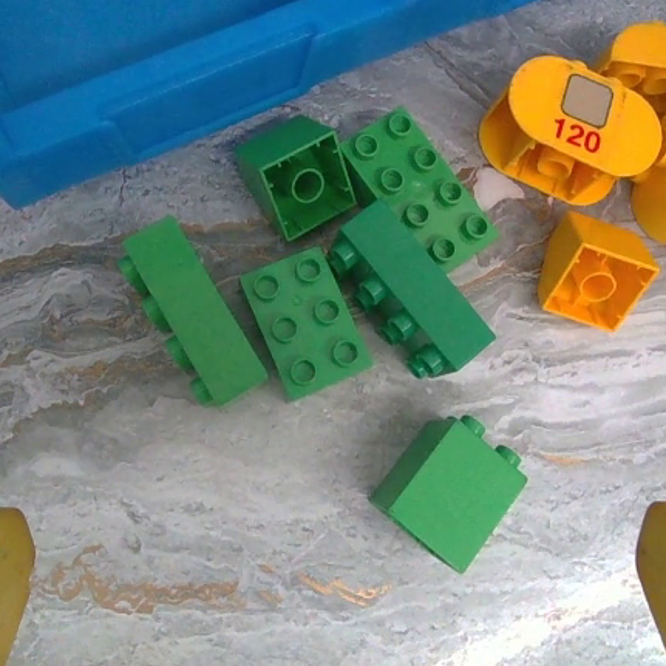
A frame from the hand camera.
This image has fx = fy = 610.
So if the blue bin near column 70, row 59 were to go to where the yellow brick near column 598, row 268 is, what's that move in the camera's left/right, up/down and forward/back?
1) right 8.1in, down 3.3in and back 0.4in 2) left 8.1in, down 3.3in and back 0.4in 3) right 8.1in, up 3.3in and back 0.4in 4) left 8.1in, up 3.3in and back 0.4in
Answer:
1)
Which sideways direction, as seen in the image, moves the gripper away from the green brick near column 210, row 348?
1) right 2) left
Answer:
1)
